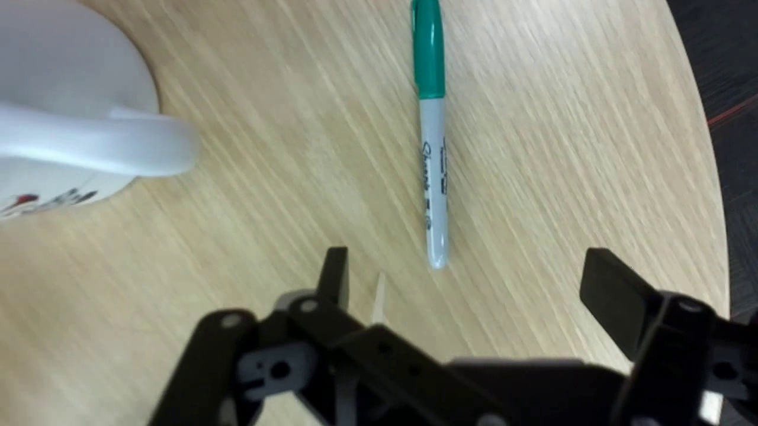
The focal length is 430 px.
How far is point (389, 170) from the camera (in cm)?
22.2
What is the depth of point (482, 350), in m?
0.245
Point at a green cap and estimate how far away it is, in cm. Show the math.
Location: (427, 57)
Opposite edges: (413, 49), (443, 48)
Apparent size = √((443 − 413)² + (49 − 48)²) = 30 px
True size ≈ 1.4 cm
Distance from the camera = focal length × true size / apparent size = 430 × 1.4 / 30 = 20.1 cm
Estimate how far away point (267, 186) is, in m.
0.226
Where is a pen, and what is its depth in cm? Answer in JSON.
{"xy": [438, 240], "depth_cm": 22.4}
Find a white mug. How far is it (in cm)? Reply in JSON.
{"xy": [87, 138], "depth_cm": 13.6}
